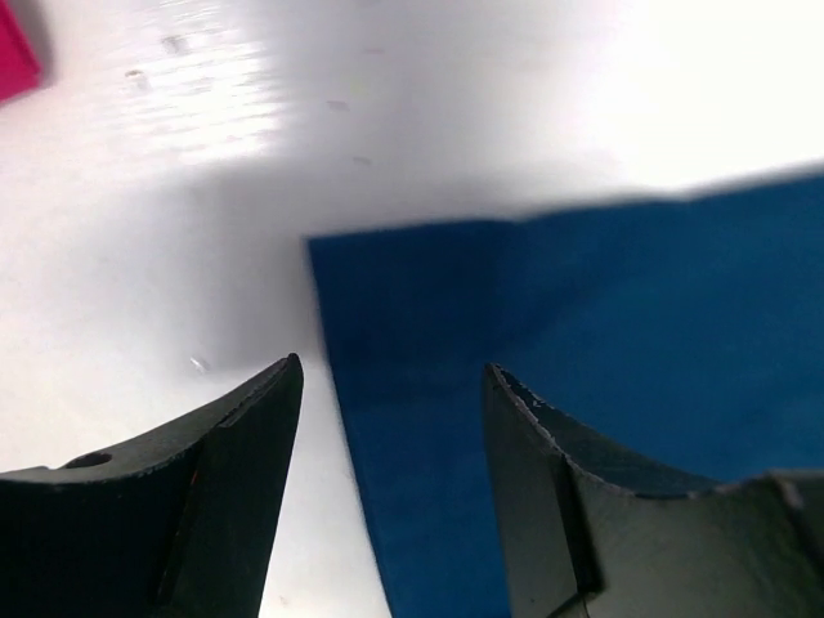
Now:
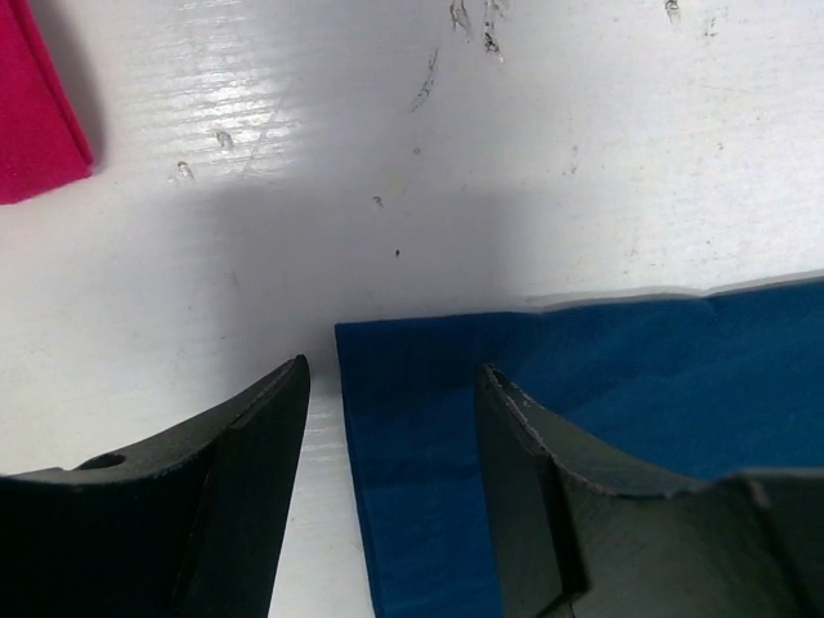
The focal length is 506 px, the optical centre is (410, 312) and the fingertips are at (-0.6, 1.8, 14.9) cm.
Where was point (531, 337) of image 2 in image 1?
[504, 243]
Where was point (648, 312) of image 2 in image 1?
[620, 215]
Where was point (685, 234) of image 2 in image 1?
[654, 131]
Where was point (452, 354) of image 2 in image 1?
[427, 265]
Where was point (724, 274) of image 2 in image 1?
[694, 172]
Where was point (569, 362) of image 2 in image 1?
[544, 268]
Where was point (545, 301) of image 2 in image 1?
[517, 206]
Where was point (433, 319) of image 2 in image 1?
[404, 230]
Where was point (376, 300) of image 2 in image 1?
[342, 209]
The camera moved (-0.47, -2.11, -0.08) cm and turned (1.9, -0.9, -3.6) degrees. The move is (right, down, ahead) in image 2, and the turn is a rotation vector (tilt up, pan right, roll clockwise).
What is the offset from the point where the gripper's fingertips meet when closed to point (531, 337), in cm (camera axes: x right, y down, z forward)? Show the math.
Same point in image 1: (504, 243)
Lens distortion: small
Corrected for the turn = (504, 243) rotated by (-1.9, 0.9, 3.6) degrees = (515, 266)
Shift in y = 266 - 337 = -71 px
Pixels from centre = 266 - 312 = -46 px
Depth = (focal length * move down - pixels from centre * move ahead) / shift = (506 * (-2.11) - (-46) * (-0.08)) / (-71) = (-1067.66 - 3.68) / (-71) = -1071.34 / (-71) = 15.1 cm
Right of the camera = (x - centre x) * depth / focal length = (531 - 410) * 15.1 / 506 = 3.6 cm
Down from the camera = (y - centre y) * depth / focal length = (337 - 312) * 15.1 / 506 = 0.7 cm
Offset = (right, down, depth) - fingertips = (3.6, 0.7, 15.1) - (-0.6, 1.8, 14.9) = (4.2, -1.1, 0.2) cm
Is that point where the fingertips would close? maybe
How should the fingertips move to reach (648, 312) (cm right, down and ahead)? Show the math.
Same point in image 1: (620, 215)
Lens distortion: small
Corrected for the turn = (620, 215) rotated by (-1.9, 0.9, 3.6) degrees = (633, 245)
Shift in y = 245 - 312 = -67 px
Pixels from centre = 245 - 312 = -67 px
Depth = (focal length * move down - pixels from centre * move ahead) / shift = (506 * (-2.11) - (-67) * (-0.08)) / (-67) = (-1067.66 - 5.36) / (-67) = -1073.02 / (-67) = 16.0 cm
Right of the camera = (x - centre x) * depth / focal length = (648 - 410) * 16.0 / 506 = 7.5 cm
Down from the camera = (y - centre y) * depth / focal length = (312 - 312) * 16.0 / 506 = 0.0 cm
Offset = (right, down, depth) - fingertips = (7.5, 0.0, 16.0) - (-0.6, 1.8, 14.9) = (8.1, -1.8, 1.1) cm
Is that point where the fingertips would close? no
